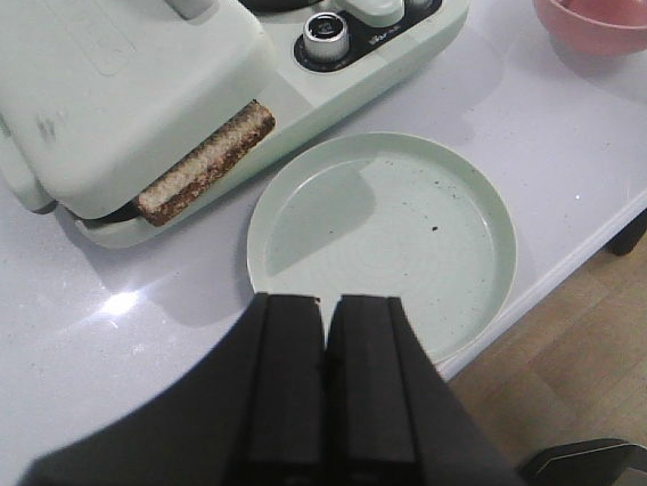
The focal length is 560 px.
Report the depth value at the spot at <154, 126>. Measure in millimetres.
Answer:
Roughly 327 mm.
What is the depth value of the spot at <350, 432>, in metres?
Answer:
0.076 m.
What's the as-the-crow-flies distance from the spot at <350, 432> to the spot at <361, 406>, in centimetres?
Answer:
Just about 0.6 cm.
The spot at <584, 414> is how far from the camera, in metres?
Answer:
Looks like 1.065 m.
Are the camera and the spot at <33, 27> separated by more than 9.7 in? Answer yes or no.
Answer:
Yes
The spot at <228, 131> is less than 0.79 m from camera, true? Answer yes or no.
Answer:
Yes
